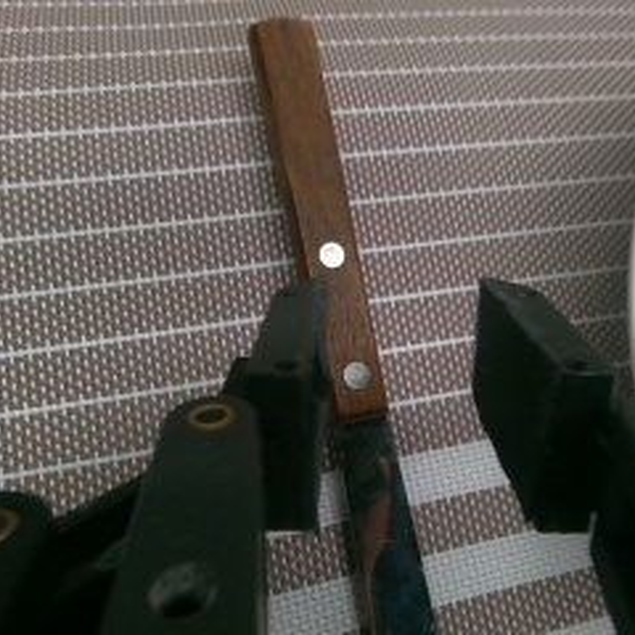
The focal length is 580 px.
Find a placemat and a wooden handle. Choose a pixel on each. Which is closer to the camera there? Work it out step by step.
Placemat: at (501, 99), depth ≈ 16.6 cm
Wooden handle: at (284, 38), depth ≈ 14.4 cm
Depths: 14.4 < 16.6
Closer to the camera: wooden handle
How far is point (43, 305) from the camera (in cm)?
13.2
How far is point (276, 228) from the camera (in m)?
0.145
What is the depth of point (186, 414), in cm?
7.1
